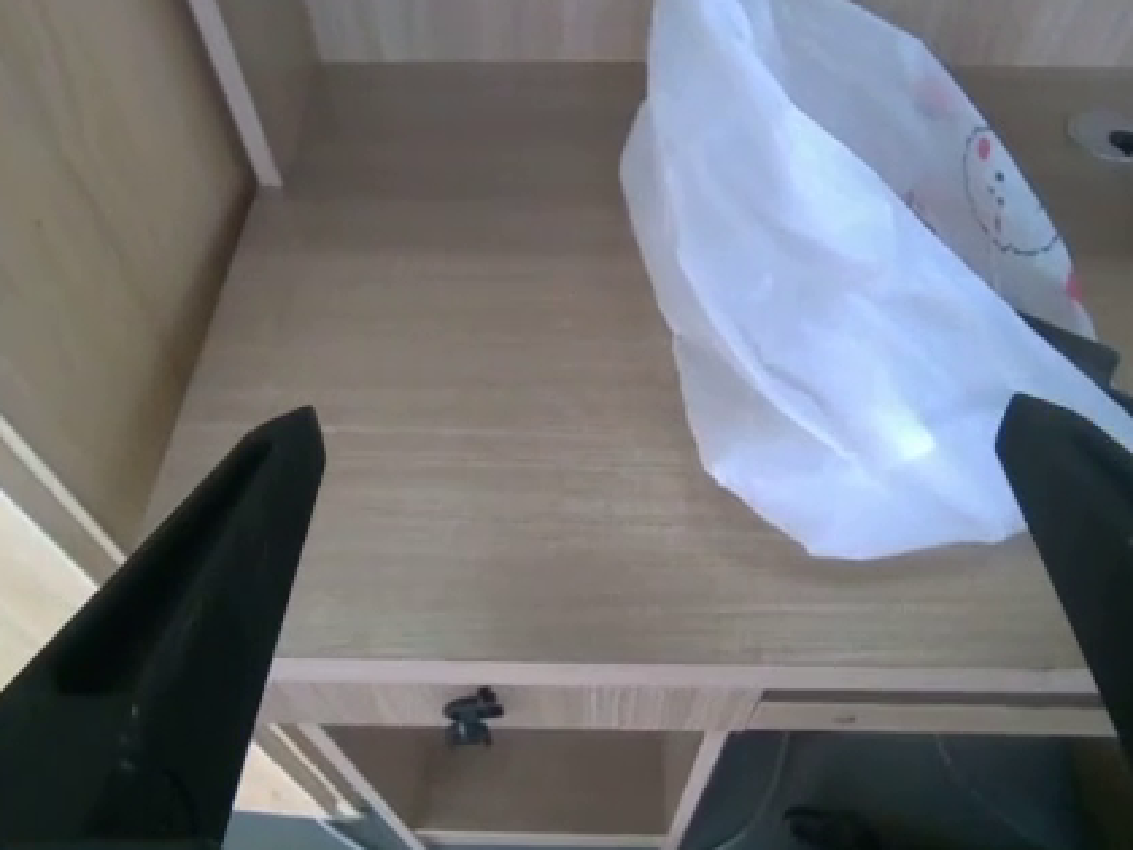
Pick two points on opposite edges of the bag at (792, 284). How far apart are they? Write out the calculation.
Actual size: about 20.7 cm
Opposite edges: (671, 350), (1015, 163)
Size in pixels = sqrt((1015 - 671)^2 + (350 - 163)^2) = 392 px
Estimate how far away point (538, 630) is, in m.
0.41
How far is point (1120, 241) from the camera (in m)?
0.55
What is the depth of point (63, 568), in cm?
47.1
